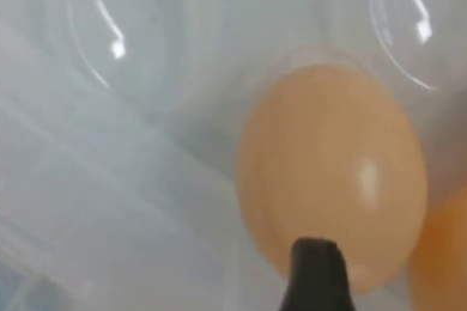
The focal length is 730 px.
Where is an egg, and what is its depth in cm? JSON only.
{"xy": [333, 175], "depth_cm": 15.2}
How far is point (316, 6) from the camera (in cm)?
18.8
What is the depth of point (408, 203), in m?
0.16
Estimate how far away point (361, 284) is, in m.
0.16
